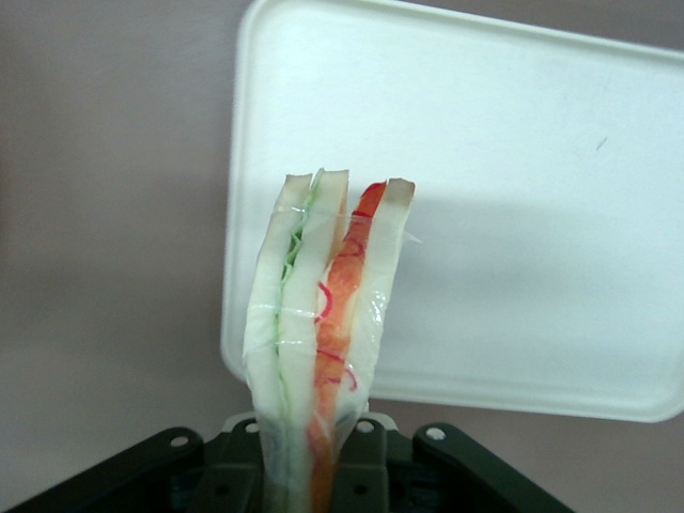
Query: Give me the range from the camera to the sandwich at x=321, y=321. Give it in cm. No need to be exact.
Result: Estimated at 11 cm.
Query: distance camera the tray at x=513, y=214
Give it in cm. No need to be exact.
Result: About 29 cm.
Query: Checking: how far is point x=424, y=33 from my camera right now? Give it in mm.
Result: 255 mm, roughly.
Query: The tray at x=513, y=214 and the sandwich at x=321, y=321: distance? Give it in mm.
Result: About 224 mm apart.
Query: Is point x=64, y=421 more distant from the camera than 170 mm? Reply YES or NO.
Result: YES
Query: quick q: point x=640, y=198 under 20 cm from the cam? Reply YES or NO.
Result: NO
